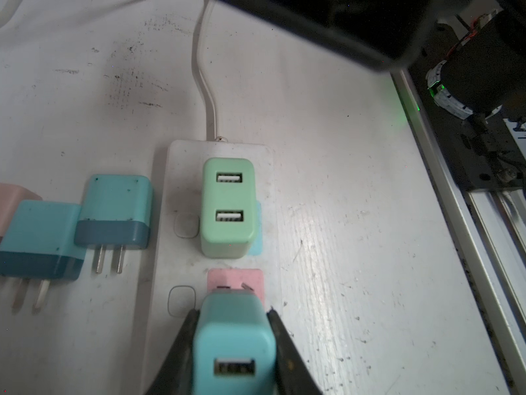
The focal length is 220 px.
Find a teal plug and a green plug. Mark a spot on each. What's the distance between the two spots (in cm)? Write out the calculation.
Teal plug: pixel (234, 351), depth ≈ 6.7 cm
Green plug: pixel (230, 207), depth ≈ 9.7 cm
Offset across the image ≈ 3.9 cm
Depth offset = 9.7 − 6.7 = 3.0 cm
Distance = √(offset across the image² + depth offset²) = √(3.9² + 3.0²) = 4.9 cm
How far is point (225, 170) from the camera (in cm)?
10.3
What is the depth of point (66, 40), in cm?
22.2
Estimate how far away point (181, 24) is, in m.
0.24
